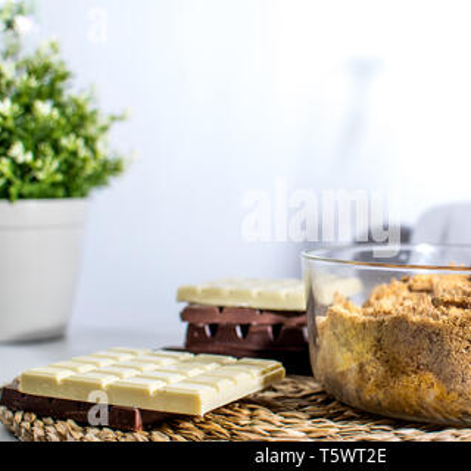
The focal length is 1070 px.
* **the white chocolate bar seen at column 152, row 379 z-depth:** 21.9 in
